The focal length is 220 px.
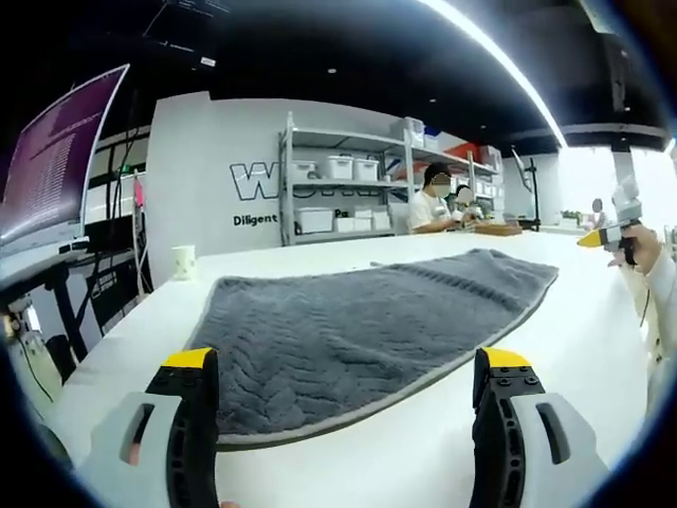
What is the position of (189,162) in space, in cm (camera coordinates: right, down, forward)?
(-180.9, -107.3, 203.3)

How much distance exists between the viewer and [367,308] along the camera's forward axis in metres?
0.283

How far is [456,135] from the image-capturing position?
3955 mm

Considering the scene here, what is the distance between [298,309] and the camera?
28.6 cm

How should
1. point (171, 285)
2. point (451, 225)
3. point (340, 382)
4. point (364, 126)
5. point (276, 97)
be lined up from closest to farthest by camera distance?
1. point (340, 382)
2. point (171, 285)
3. point (451, 225)
4. point (276, 97)
5. point (364, 126)

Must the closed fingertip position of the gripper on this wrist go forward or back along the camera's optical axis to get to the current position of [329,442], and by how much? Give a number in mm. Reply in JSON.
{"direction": "back", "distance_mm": 29}

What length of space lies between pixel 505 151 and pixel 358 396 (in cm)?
683.4

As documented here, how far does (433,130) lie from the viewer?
3.696m

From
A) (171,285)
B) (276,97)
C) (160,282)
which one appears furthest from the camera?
(276,97)

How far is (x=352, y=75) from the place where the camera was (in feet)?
7.050

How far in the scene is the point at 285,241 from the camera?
265.8cm

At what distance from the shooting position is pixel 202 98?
1915 millimetres

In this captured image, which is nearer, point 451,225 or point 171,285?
point 171,285

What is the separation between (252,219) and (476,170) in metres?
4.042

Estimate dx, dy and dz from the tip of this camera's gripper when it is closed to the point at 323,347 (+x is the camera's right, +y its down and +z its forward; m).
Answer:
(-0.016, 0.039, 0.073)

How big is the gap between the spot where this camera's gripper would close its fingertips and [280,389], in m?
0.067

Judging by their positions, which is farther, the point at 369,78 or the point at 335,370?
the point at 369,78

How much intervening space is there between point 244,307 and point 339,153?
2.988 m

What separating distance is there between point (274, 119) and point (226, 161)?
84.6 centimetres

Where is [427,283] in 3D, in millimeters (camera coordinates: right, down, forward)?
(144, 51, 356)

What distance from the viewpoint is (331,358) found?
0.181 metres

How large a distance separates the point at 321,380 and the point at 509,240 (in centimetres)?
119.4

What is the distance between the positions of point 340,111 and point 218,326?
3.414 metres

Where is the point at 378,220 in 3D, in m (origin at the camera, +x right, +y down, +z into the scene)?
(0.466, -0.424, 2.879)

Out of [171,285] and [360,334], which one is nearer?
[360,334]

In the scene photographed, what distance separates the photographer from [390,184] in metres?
2.586

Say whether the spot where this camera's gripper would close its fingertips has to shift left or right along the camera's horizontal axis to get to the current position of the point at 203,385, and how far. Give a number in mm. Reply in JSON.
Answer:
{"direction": "left", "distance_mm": 59}
